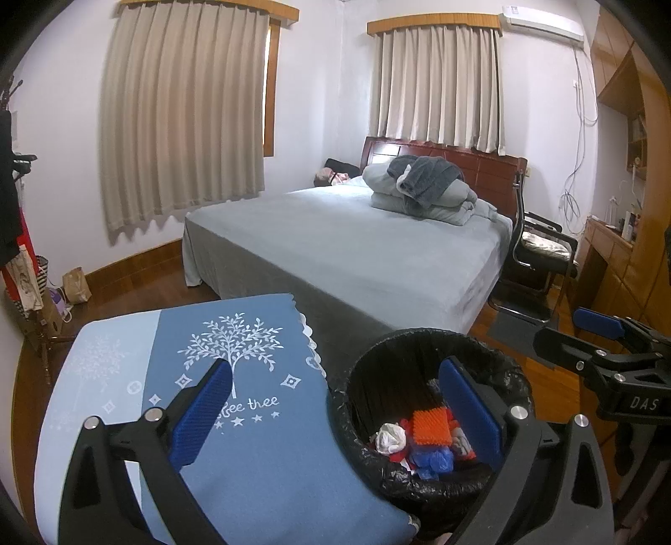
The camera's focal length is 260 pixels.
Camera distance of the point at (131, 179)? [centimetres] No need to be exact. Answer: The depth is 138cm.
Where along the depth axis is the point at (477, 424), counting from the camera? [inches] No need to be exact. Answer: 3in from the camera.
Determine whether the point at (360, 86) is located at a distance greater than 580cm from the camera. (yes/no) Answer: No.
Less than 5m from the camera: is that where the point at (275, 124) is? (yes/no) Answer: Yes.
